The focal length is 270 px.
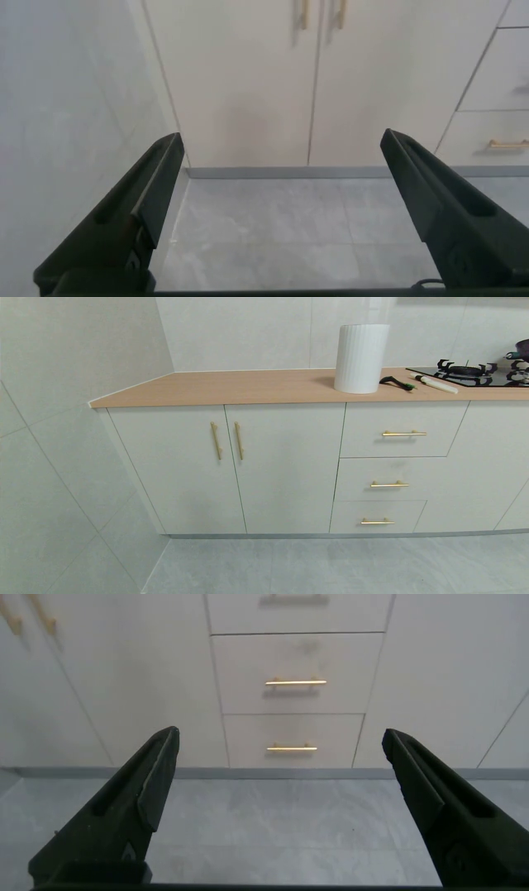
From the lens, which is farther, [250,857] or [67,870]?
[250,857]

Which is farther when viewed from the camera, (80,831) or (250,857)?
(250,857)

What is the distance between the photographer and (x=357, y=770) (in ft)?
3.240

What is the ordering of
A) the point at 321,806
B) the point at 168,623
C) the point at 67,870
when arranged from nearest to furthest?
the point at 67,870
the point at 168,623
the point at 321,806

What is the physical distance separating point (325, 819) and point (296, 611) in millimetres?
602

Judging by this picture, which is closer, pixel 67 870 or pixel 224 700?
pixel 67 870

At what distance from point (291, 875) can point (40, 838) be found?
784 mm

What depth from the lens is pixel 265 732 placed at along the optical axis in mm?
831

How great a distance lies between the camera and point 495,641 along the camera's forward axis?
65.4 centimetres

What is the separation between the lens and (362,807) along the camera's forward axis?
2.888ft

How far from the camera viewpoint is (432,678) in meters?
0.720

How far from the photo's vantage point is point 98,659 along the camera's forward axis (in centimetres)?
68.8

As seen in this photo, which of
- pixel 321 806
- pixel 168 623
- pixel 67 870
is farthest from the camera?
pixel 321 806

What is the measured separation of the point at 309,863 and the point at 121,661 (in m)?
0.735

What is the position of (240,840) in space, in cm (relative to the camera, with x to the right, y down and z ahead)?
(-6.7, 28.8, 79.7)

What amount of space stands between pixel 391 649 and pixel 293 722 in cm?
31.7

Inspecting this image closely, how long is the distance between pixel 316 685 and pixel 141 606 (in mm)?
458

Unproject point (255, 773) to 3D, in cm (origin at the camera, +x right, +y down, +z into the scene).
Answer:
(-3.2, 11.0, 97.3)

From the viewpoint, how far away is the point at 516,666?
0.696 metres

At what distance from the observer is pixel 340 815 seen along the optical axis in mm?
860

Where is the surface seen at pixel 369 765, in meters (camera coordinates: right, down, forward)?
(0.366, 0.077, 0.934)

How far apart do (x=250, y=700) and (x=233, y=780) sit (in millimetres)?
339

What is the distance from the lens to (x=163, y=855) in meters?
0.768
